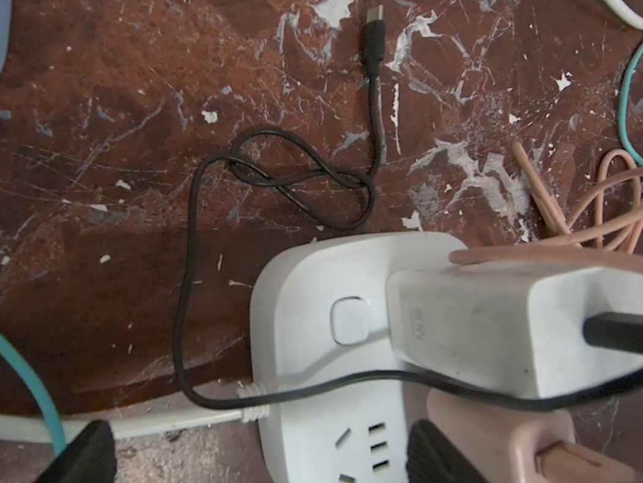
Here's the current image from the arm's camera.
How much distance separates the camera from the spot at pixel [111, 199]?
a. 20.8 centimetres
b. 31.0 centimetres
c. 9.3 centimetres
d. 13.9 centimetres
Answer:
d. 13.9 centimetres
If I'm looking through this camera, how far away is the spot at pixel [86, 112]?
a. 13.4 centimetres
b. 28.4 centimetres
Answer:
a. 13.4 centimetres
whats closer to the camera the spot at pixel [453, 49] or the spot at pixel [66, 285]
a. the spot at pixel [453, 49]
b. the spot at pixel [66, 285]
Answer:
b. the spot at pixel [66, 285]
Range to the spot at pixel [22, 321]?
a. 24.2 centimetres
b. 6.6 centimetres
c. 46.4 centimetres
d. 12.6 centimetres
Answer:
d. 12.6 centimetres
